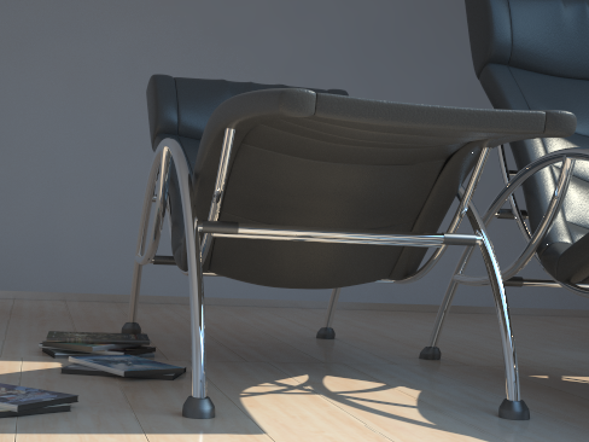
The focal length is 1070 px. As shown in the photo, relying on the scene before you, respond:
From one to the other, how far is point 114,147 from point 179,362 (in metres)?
2.49

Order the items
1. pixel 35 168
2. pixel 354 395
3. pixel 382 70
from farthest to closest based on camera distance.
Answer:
pixel 382 70 > pixel 35 168 > pixel 354 395

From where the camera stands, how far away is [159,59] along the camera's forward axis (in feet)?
18.3

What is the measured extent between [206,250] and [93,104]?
2.93 metres

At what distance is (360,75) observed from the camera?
19.2 ft

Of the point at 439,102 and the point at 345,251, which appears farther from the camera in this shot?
the point at 439,102

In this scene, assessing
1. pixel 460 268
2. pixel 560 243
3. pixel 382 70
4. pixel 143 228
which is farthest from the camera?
pixel 382 70

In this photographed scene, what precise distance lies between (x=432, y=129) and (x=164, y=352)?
5.43ft

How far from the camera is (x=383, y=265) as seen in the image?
122 inches

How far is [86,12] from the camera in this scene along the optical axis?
5.50 meters

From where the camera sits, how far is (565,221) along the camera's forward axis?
3.04m

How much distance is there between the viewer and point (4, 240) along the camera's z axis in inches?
213

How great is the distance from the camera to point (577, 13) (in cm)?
353

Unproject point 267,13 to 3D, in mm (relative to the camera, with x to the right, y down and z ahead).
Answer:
(-142, -1083, 5721)

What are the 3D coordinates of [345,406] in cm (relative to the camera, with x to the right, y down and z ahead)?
(13, 45, 258)

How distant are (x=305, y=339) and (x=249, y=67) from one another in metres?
2.05

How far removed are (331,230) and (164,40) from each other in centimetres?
317

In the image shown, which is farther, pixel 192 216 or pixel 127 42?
pixel 127 42

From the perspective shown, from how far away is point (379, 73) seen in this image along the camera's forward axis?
5866mm

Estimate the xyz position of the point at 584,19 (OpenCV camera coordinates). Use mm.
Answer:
(944, -651, 3523)

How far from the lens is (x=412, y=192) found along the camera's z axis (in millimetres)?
2847

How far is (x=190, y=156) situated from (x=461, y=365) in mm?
1139

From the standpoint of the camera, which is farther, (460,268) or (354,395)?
(460,268)
